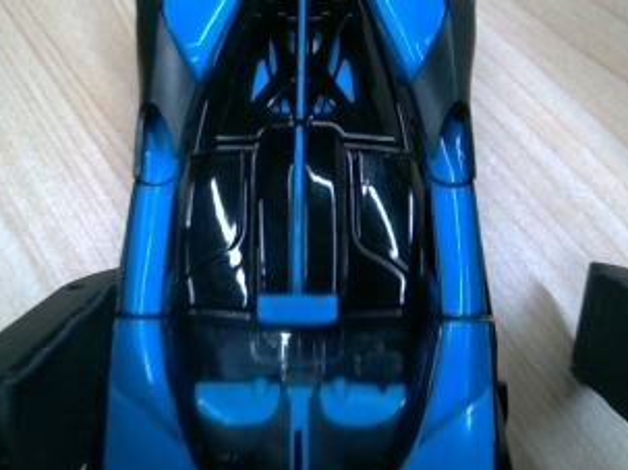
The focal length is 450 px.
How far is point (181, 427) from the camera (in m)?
0.066
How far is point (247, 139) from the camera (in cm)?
7.1
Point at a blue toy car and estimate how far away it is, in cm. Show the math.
Pixel: (301, 377)
Opposite edges: (125, 247), (479, 247)
Size in the image = 479 - 125 = 354 px
Real size ~ 5.7 cm
Depth = focal length * real size / size in the image = 450 * 5.7 / 354 = 7.2 cm
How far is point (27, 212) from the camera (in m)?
0.104
